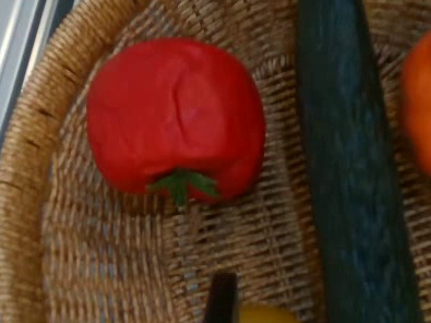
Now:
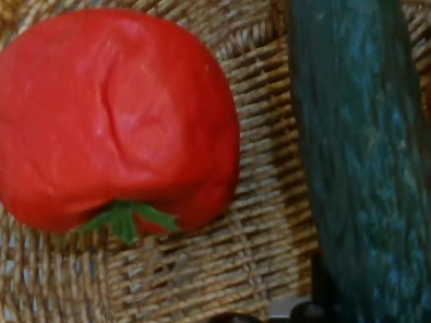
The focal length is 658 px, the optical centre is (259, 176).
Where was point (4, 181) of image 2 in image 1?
[102, 150]
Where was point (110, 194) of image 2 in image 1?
[174, 162]
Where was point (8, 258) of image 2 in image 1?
[93, 213]
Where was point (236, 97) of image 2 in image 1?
[265, 107]
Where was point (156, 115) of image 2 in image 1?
[208, 110]
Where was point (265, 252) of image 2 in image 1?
[280, 220]
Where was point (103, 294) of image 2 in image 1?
[158, 246]
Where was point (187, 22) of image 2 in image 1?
[232, 51]
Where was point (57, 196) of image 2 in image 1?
[138, 161]
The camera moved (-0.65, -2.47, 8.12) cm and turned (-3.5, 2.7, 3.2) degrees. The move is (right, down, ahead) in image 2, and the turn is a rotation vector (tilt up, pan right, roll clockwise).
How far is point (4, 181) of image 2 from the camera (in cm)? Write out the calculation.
Same point in image 1: (102, 150)
Lens distortion: small
Without the rotation = (102, 150) rotated by (3.5, -2.7, -3.2) degrees = (66, 119)
Disparity in x = 66 - 4 = 62 px
Pixels from centre = 66 - 259 = -193 px
Depth = (focal length × move right - pixels from centre × move ahead) / disparity = (658 × (-0.65) - (-193) × 8.12) / 62 = (-427.7 - (-1567.16)) / 62 = 1139.46 / 62 = 18.4 cm
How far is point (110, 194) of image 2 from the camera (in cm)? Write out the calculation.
Same point in image 1: (174, 162)
Lens distortion: small
Without the rotation = (174, 162) rotated by (3.5, -2.7, -3.2) degrees = (140, 127)
Disparity in y = 127 - 194 = -67 px
Pixels from centre = 127 - 176 = -49 px
Depth = (focal length × move down - pixels from centre × move ahead) / disparity = (658 × (-2.47) - (-49) × 8.12) / (-67) = (-1625.26 - (-397.88)) / (-67) = -1227.38 / (-67) = 18.3 cm
